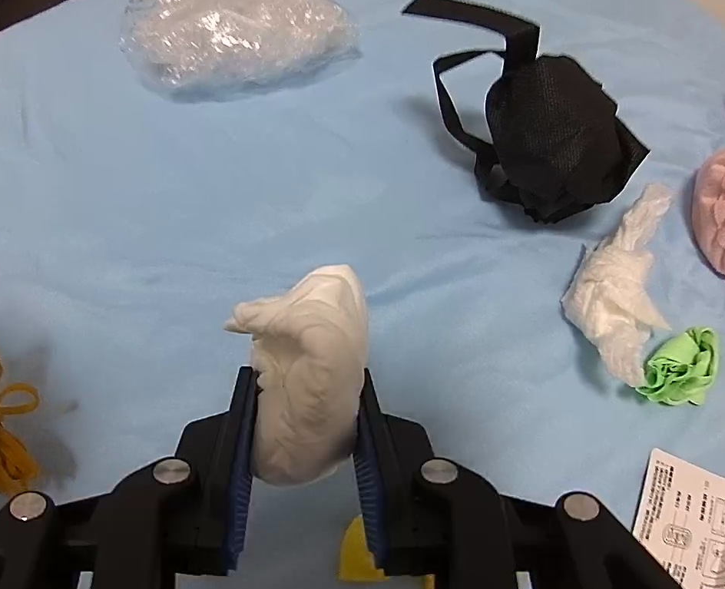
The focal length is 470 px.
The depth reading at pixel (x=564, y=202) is 20.7 cm.
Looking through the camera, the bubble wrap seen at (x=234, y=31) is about 24.6 cm away.
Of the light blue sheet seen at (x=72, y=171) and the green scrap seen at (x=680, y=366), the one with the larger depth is the light blue sheet.
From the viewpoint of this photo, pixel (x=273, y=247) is 21.9 cm away.
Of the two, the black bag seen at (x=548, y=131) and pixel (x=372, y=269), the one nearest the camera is the black bag seen at (x=548, y=131).
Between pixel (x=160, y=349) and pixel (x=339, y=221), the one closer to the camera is pixel (x=160, y=349).
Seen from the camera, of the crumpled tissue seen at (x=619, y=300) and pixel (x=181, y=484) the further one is the crumpled tissue seen at (x=619, y=300).
